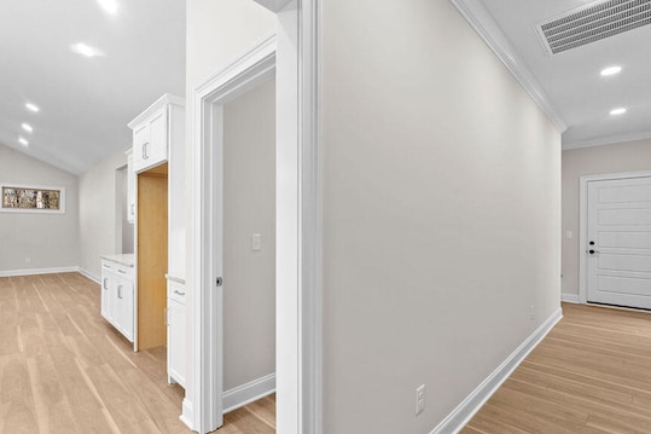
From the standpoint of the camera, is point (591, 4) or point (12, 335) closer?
point (591, 4)

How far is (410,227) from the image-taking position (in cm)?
167

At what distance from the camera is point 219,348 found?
81.3 inches

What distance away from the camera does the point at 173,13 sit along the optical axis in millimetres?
3006

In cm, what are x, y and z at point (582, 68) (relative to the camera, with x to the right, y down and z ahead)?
(226, -130, 302)

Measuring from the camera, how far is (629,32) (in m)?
2.50

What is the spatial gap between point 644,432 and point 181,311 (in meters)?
3.01

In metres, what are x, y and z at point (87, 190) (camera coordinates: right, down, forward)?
(-5.94, -0.66, 8.80)

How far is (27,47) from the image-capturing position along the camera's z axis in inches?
161

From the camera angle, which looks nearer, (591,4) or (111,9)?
(591,4)

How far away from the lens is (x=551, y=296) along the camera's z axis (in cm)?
405

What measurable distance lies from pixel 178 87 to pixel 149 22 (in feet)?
3.57

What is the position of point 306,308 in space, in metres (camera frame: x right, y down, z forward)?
(-0.06, 0.31, 1.16)

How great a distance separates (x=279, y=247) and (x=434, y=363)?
1175 mm

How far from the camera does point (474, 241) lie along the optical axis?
7.35 ft

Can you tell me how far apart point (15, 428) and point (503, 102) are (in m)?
3.98

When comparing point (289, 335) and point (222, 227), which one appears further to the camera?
point (222, 227)

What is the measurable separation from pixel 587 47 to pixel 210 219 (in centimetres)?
311

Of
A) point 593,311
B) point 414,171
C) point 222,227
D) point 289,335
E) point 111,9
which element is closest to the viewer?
point 289,335

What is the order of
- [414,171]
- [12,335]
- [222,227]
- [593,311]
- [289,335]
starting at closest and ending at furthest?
[289,335] → [414,171] → [222,227] → [12,335] → [593,311]

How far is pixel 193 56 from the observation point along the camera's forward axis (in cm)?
220

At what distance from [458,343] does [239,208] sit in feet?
5.38

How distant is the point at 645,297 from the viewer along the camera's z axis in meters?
4.87
